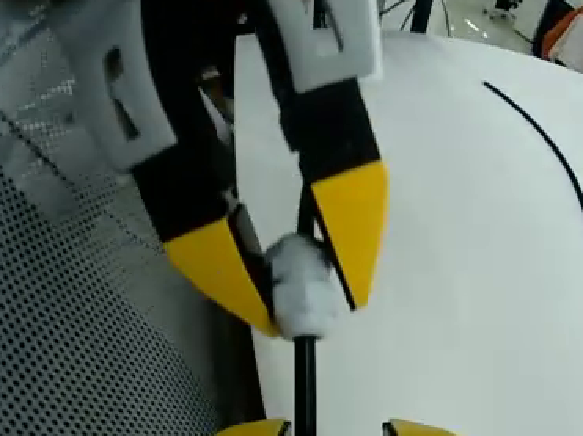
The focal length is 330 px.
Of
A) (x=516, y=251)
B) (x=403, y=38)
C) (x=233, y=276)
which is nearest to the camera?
(x=233, y=276)

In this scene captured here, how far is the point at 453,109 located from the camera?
1.134 ft

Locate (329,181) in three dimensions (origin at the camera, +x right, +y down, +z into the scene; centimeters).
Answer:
(1.0, -1.0, 8.9)

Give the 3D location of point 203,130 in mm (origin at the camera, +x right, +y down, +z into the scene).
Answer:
(-25, -25, 88)

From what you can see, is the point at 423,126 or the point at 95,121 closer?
the point at 95,121

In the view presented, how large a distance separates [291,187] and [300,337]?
7.05 inches

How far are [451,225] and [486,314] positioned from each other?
0.077 meters

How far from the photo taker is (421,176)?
272mm

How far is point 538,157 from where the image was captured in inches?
11.83

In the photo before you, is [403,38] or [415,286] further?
[403,38]

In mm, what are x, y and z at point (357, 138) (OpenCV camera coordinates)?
(17, -21, 85)

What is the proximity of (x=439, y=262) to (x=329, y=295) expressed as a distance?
152 mm

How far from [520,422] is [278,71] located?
230 millimetres

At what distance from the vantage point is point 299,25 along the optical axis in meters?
0.073

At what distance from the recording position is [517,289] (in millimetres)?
203

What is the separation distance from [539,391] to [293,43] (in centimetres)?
24.1

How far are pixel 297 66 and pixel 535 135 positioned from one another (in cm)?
39.5

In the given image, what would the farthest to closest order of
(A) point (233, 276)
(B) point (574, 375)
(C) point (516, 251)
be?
(C) point (516, 251), (B) point (574, 375), (A) point (233, 276)

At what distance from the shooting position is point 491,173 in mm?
279

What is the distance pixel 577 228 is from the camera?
0.783ft

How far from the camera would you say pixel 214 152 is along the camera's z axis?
0.093 meters

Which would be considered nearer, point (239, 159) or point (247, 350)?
point (247, 350)

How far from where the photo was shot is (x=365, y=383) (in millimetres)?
171
